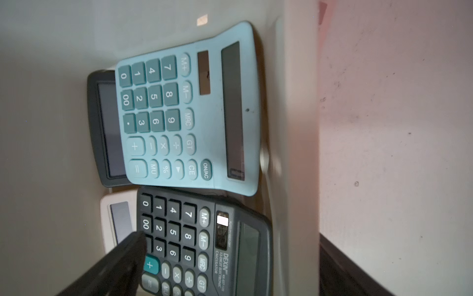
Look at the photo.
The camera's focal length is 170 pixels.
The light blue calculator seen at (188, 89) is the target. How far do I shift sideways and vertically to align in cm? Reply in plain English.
I'd say 3.6 cm left and 6.5 cm up.

